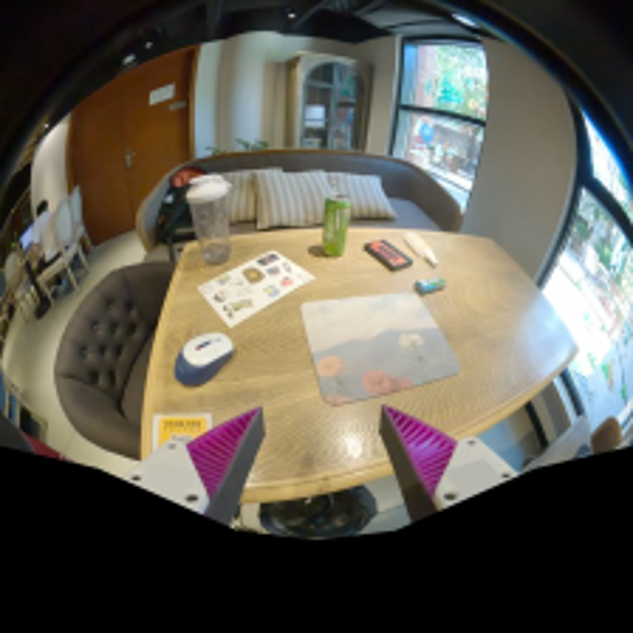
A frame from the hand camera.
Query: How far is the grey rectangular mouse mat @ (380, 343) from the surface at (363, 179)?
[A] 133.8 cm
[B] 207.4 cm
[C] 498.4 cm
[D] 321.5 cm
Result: A
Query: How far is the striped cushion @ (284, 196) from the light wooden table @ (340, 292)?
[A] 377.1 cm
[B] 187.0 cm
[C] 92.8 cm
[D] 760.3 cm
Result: C
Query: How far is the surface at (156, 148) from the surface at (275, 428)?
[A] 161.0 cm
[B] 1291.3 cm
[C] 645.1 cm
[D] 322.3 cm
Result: D
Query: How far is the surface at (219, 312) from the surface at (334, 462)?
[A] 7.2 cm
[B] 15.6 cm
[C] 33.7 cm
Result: C
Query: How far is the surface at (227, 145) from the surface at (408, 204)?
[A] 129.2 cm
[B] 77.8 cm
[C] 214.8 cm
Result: C
